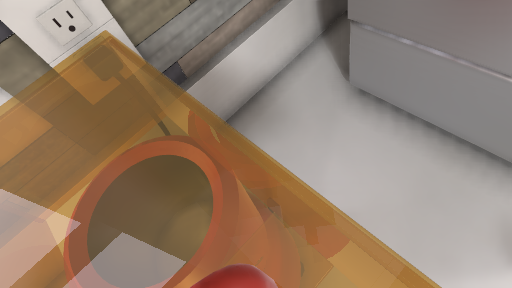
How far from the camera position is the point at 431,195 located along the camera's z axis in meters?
0.342

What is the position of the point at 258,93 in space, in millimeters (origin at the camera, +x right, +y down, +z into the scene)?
(4, -82, 488)

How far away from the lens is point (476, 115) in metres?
0.319

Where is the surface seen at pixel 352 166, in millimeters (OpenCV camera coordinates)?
(123, 29, 383)

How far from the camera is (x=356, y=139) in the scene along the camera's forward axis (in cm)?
40.2

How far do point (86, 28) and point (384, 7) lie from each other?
292mm

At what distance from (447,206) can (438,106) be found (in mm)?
114

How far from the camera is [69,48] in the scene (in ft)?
0.918

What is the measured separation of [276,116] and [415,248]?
0.810ft

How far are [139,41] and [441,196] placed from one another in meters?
0.378

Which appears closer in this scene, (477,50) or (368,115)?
(477,50)

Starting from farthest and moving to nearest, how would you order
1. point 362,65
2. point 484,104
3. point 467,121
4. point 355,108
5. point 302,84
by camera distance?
1. point 302,84
2. point 355,108
3. point 362,65
4. point 467,121
5. point 484,104

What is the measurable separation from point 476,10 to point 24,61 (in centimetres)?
38.8

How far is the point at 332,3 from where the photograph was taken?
50.3 cm

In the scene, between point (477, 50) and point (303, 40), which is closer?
point (477, 50)

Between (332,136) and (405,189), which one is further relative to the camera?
(332,136)

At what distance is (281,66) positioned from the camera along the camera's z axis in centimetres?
49.8

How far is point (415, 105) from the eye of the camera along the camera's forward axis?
37.4cm

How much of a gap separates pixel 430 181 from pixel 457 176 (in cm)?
3.0

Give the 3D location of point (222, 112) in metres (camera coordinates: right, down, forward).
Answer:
(-0.051, -0.048, 0.457)

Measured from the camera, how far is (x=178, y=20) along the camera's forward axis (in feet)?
1.137

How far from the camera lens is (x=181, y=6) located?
340mm

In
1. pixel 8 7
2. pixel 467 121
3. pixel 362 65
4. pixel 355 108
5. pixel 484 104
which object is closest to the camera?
pixel 8 7
